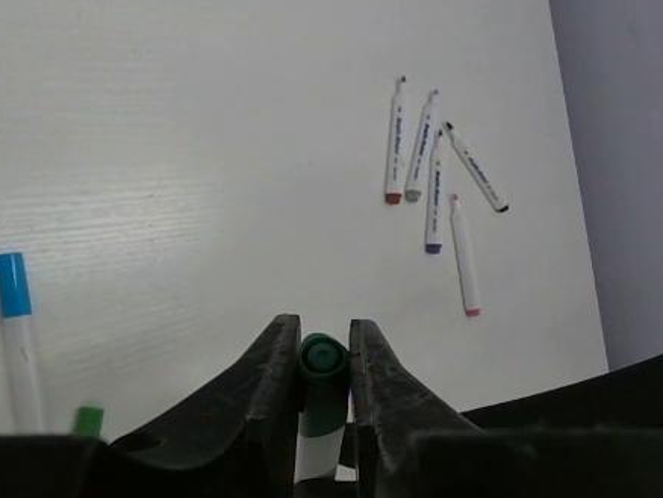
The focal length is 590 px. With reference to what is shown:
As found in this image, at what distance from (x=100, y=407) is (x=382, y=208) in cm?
25.4

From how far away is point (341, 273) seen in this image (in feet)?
1.415

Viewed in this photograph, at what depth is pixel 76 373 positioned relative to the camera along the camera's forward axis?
300mm

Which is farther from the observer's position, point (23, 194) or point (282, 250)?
point (282, 250)

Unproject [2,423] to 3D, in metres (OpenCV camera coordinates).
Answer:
(-0.153, 0.081, 0.276)

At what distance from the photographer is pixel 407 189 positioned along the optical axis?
0.485 meters

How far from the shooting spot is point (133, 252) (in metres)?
0.328

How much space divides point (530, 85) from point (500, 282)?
237 mm

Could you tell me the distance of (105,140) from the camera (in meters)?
0.323

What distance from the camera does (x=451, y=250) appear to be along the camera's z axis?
1.718 ft

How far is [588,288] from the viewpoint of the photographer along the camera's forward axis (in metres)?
0.705

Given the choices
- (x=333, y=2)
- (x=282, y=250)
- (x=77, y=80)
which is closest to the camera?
(x=77, y=80)

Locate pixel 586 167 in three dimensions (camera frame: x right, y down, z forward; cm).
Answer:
(32.6, -10.4, 74.7)

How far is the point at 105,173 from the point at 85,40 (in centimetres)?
7.2

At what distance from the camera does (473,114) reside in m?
0.570

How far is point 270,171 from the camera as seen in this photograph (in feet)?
1.304

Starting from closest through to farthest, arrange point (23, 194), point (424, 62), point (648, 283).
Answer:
point (23, 194) → point (424, 62) → point (648, 283)

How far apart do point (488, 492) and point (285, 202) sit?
0.377 meters

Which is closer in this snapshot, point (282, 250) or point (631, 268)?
point (282, 250)

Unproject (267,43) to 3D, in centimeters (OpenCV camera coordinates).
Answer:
(-4.4, -14.0, 40.7)

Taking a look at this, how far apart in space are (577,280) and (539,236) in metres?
0.096

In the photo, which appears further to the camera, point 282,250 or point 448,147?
point 448,147

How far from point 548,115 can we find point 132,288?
0.532 meters
